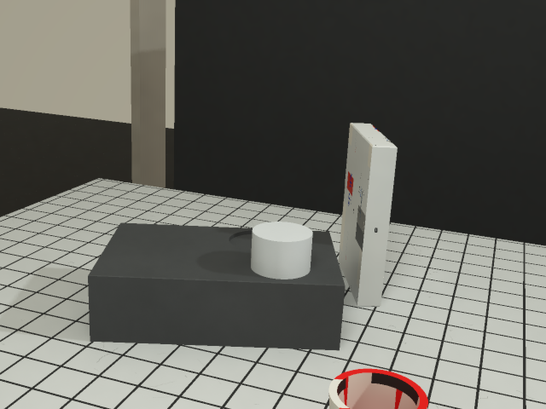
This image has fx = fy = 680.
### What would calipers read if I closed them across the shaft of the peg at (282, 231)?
42 mm

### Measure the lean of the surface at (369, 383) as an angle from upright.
6°

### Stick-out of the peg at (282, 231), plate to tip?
27 mm

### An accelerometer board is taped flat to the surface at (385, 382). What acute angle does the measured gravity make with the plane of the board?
6°

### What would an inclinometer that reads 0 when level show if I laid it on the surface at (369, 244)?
90°

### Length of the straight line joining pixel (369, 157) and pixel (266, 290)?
132 mm

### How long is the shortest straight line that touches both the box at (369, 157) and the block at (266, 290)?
20 mm

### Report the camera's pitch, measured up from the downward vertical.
73°

